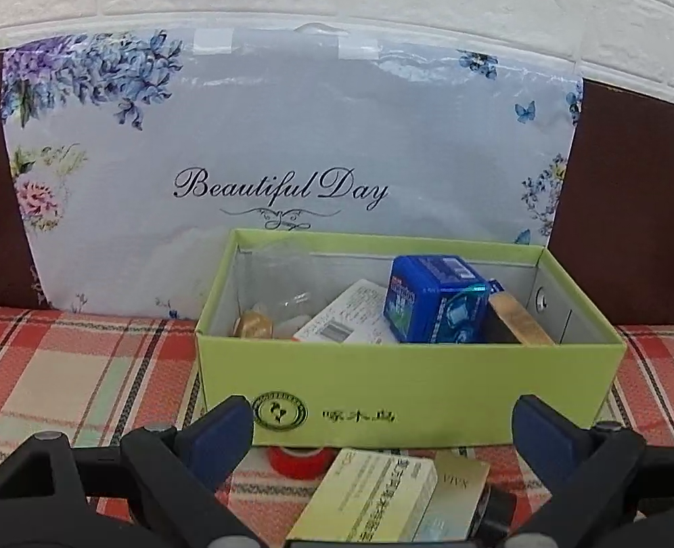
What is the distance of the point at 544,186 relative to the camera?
1.315 ft

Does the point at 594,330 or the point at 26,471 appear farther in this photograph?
the point at 594,330

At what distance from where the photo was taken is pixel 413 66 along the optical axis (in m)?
0.348

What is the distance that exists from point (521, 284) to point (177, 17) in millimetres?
375

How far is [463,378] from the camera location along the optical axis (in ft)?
0.967

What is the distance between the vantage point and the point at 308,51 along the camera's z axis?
0.341m

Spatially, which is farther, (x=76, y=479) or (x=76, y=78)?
(x=76, y=78)

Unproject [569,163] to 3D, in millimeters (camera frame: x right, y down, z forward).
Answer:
(198, -96, 392)

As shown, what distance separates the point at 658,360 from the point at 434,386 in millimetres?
287

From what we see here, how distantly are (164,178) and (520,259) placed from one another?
1.028 feet

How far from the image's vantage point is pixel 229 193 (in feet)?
1.302

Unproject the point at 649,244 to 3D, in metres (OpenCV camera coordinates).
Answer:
(0.312, -0.030, 0.435)

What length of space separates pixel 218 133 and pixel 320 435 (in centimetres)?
23.2

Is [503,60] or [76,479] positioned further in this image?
[503,60]

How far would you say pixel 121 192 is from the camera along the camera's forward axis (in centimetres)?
38.8

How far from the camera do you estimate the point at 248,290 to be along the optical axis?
1.421ft

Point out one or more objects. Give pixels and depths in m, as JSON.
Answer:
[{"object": "blue packet", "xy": [434, 299], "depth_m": 0.330}, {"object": "pale green carton", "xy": [369, 499], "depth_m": 0.276}, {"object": "brown board", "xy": [646, 201], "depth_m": 0.410}, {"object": "red tape roll", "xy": [296, 460], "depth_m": 0.315}, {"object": "white carton", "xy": [348, 313], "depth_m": 0.387}, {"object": "tan box", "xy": [518, 320], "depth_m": 0.344}]

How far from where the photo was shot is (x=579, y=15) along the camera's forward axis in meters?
0.341
